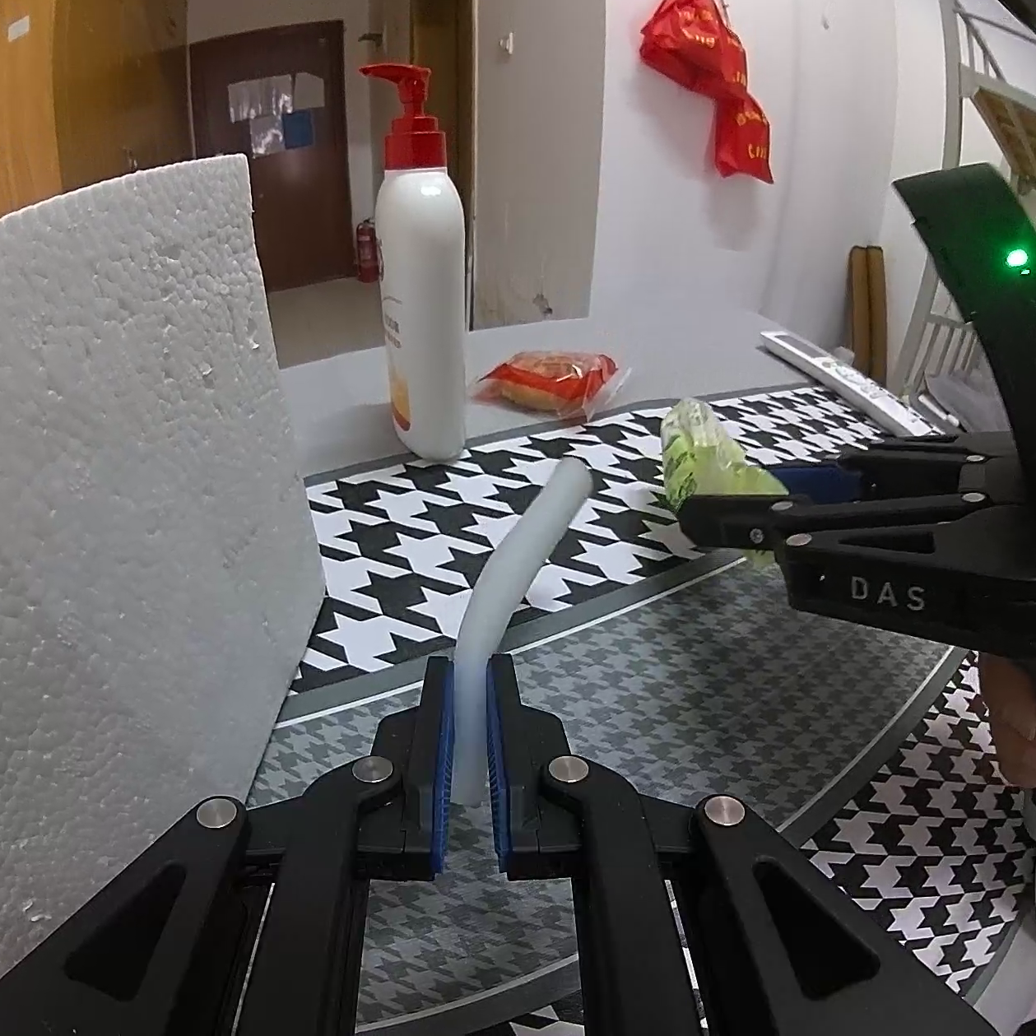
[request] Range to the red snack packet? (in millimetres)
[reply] 287 millimetres.
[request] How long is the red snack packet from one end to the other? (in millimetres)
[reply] 80 millimetres.
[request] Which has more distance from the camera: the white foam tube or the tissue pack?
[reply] The tissue pack.
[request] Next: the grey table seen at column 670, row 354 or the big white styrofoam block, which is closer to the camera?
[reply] The big white styrofoam block.
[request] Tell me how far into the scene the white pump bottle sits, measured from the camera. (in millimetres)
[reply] 207 millimetres.
